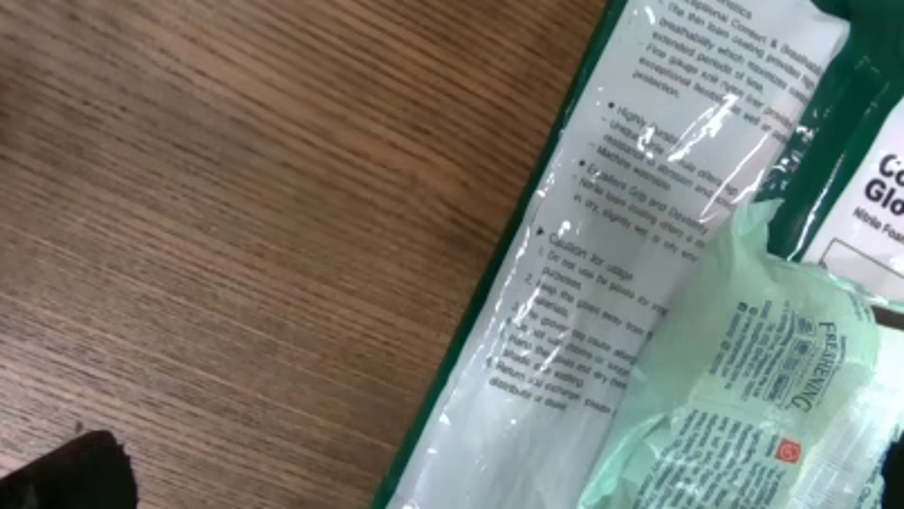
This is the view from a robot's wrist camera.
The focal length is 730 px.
(1) please estimate depth for the pale green sachet
Solution: 0.149 m
(2) Is the pale green sachet to the gripper's left or to its right?
Solution: right
